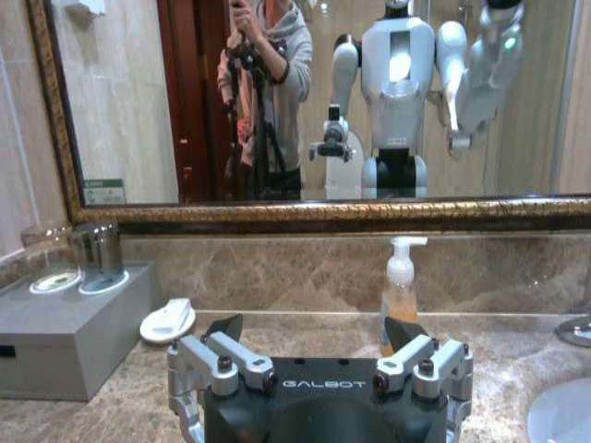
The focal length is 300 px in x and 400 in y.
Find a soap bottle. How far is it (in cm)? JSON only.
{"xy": [399, 297], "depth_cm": 40.8}
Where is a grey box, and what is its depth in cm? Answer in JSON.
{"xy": [65, 341], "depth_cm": 37.8}
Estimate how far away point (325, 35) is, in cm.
235.1
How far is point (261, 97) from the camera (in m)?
1.307
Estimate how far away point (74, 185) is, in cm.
53.0
